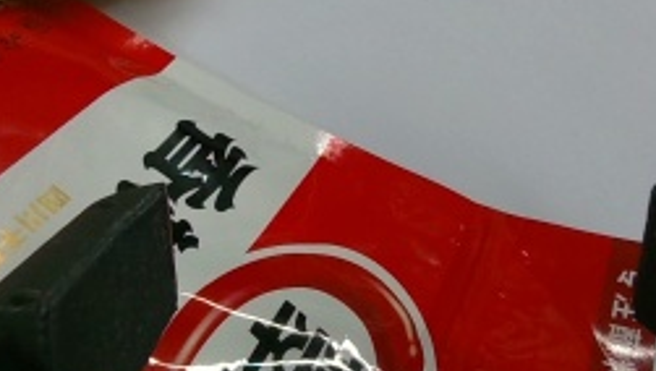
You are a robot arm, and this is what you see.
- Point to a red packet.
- <325, 304>
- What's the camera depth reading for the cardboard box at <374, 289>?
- This photo doesn't show any cardboard box.
